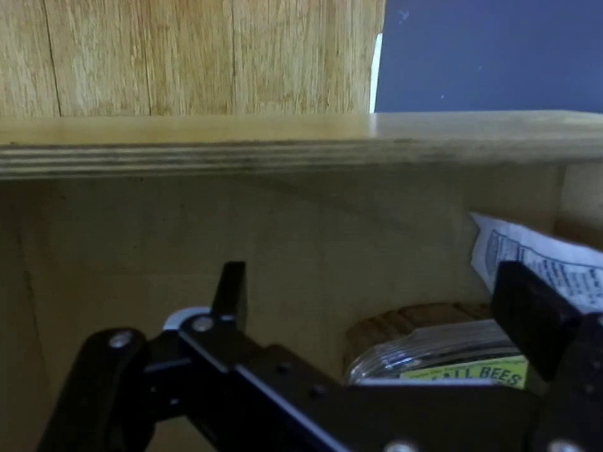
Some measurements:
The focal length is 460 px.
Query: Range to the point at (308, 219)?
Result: 26.8 cm.
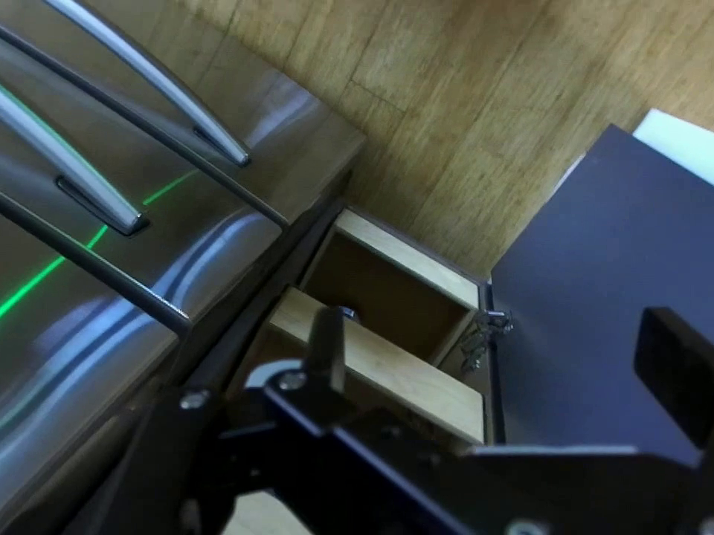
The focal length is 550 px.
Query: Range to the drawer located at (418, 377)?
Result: 74.9 cm.
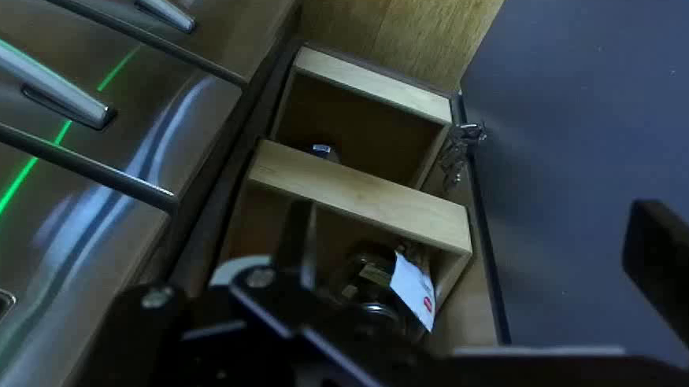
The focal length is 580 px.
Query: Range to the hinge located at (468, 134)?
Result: 95.7 cm.
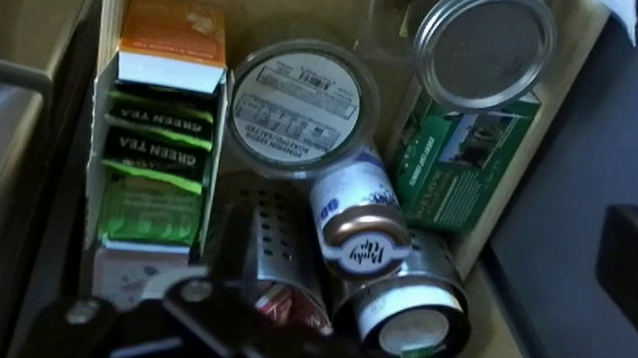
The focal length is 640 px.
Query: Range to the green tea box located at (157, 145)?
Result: 39.8 cm.
